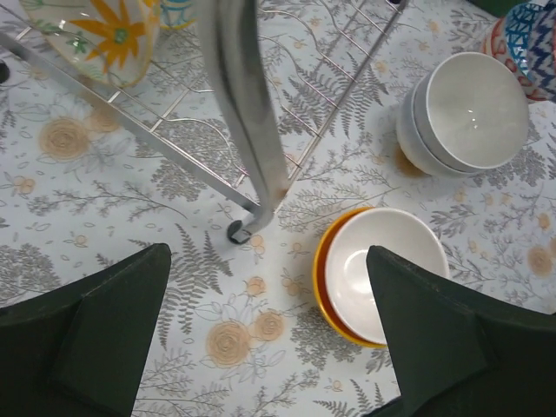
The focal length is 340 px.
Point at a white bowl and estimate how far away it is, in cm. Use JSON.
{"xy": [472, 109], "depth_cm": 36.9}
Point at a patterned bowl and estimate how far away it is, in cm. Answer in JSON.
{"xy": [105, 36], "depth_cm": 28.7}
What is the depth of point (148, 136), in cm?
25.9
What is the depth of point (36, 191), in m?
0.291
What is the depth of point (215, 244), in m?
0.325
